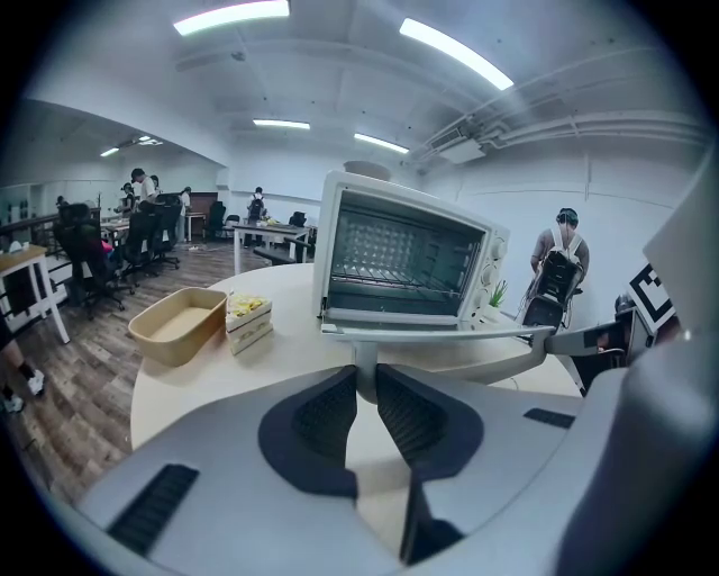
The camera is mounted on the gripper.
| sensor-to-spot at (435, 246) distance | 0.49 m. |
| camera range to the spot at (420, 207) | 0.27 m. |
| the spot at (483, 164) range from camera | 2.53 m. |
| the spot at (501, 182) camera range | 2.19 m. |
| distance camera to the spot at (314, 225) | 4.35 m. |
